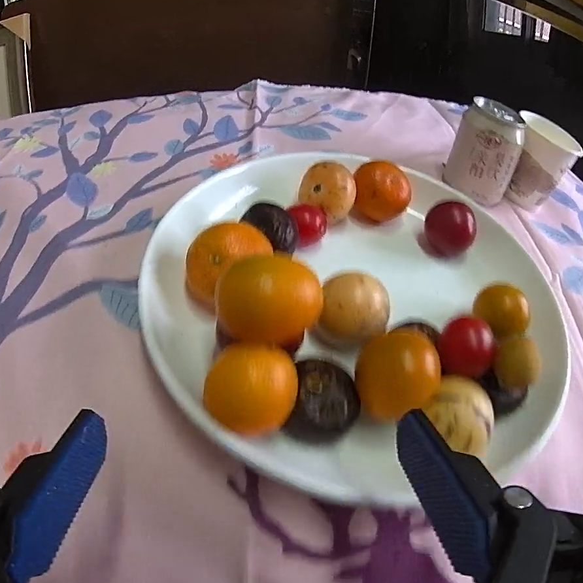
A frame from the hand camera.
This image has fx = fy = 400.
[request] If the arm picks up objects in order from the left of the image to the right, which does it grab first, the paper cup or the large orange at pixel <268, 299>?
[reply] the large orange
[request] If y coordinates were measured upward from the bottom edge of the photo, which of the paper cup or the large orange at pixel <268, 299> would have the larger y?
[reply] the paper cup
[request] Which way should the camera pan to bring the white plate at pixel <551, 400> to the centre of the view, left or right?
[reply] right
